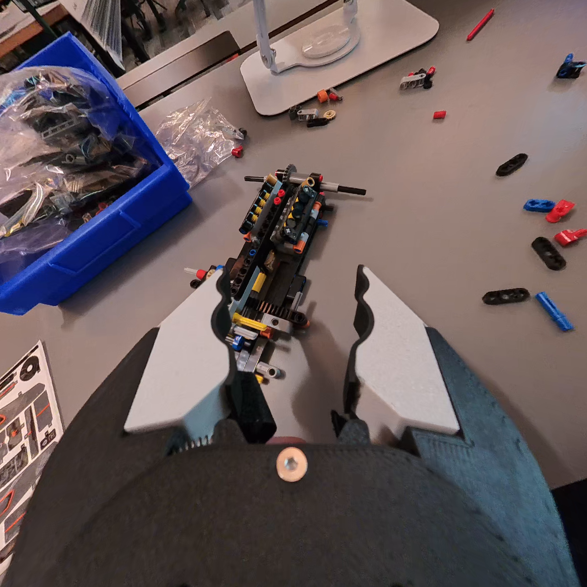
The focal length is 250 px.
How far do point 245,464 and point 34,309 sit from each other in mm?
361

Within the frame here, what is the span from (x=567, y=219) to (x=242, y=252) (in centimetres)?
23.4

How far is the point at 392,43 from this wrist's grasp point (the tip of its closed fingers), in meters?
0.330

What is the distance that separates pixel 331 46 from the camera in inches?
12.02

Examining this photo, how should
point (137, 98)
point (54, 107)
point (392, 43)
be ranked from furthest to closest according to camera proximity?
1. point (137, 98)
2. point (392, 43)
3. point (54, 107)

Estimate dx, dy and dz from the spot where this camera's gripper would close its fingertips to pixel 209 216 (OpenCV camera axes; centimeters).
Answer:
(-8.9, -6.6, 10.9)

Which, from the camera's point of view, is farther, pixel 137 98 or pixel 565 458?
pixel 137 98

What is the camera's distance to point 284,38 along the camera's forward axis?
362 millimetres

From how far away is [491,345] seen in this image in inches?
5.84

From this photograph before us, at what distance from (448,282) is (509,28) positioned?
0.297 metres

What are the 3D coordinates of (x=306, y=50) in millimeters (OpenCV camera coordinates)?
(16, -313, 317)

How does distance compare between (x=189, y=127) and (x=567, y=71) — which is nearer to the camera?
(x=567, y=71)

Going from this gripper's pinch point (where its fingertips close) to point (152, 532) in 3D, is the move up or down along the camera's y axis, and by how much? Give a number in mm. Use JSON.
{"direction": "down", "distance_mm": 55}

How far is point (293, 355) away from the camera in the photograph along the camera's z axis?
178 millimetres

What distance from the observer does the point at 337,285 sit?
0.191 m

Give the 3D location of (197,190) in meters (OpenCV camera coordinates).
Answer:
(-0.110, -0.119, 0.284)

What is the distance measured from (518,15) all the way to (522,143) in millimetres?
186

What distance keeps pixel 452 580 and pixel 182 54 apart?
674 mm

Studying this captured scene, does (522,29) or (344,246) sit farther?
(522,29)

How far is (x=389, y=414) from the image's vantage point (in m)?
0.062

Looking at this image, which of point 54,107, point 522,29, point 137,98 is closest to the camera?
point 54,107

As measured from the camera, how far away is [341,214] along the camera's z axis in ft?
0.710

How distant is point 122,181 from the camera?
0.238 meters

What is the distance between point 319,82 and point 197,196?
0.662ft

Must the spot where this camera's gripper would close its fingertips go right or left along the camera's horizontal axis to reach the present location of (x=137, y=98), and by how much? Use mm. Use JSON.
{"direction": "left", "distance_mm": 270}

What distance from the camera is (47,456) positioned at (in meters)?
0.198

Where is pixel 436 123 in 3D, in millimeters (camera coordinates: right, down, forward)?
(132, -157, 228)
